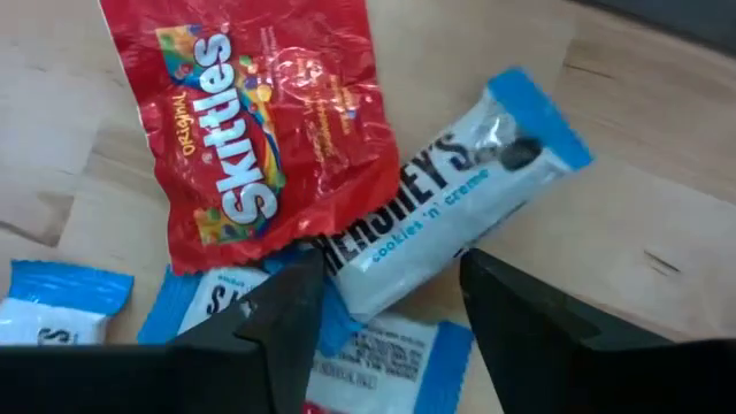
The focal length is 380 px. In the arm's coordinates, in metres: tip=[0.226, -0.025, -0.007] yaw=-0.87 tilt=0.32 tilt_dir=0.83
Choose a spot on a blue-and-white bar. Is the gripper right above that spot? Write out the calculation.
Blue-and-white bar: at (454, 201)
Where the gripper would land: (401, 268)
Error right in the picture ≈ 0.014 m
Error up in the picture ≈ 0.020 m
Picture right, in the arm's axes = (cos(yaw), sin(yaw)) = (cos(-0.87), sin(-0.87)) = (0.645, -0.764)
Picture up, in the arm's axes = (-sin(yaw), cos(yaw)) = (0.764, 0.645)
Move = error right × picture right + error up × picture up = 0.014 × (0.645, -0.764) + 0.020 × (0.764, 0.645) = (0.024, 0.002) m
Goal = tip + move = (0.226, -0.025) + (0.024, 0.002) = (0.250, -0.023) m
Length of the move = √(0.024² + 0.002²) = 0.024 m
Lined up (within 0.02 m)? 0.024 ≥ 0.02, so no
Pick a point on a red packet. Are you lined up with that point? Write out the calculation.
Red packet: at (259, 125)
Where the gripper would land: (401, 268)
Error right in the picture ≈ -0.040 m
Error up in the picture ≈ 0.041 m
Picture right, in the arm's axes = (cos(yaw), sin(yaw)) = (cos(-0.87), sin(-0.87)) = (0.645, -0.764)
Picture up, in the arm's axes = (-sin(yaw), cos(yaw)) = (0.764, 0.645)
Move = error right × picture right + error up × picture up = -0.040 × (0.645, -0.764) + 0.041 × (0.764, 0.645) = (0.006, 0.057) m
Goal = tip + move = (0.226, -0.025) + (0.006, 0.057) = (0.232, 0.032) m
Length of the move = √(0.006² + 0.057²) = 0.057 m
Lined up (within 0.02 m)? 0.057 ≥ 0.02, so no
